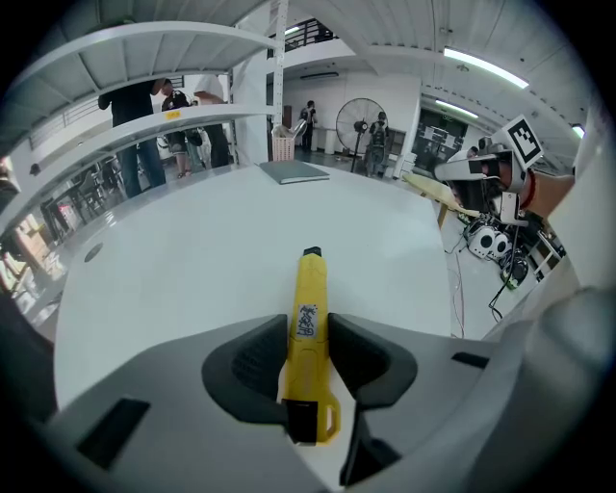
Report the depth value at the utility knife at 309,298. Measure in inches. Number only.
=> 4
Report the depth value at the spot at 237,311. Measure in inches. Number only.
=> 5
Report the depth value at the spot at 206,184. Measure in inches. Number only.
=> 14
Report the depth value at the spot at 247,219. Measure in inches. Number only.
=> 9
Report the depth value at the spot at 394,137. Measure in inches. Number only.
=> 126
